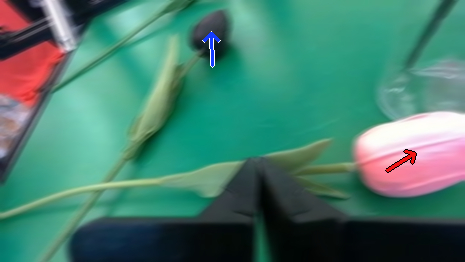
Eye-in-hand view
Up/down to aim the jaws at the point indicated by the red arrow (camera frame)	Up.
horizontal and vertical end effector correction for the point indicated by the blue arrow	28 millimetres left, then 62 millimetres up.
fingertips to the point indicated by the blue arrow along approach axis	125 millimetres.
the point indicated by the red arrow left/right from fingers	61 millimetres right.
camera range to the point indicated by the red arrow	91 millimetres.
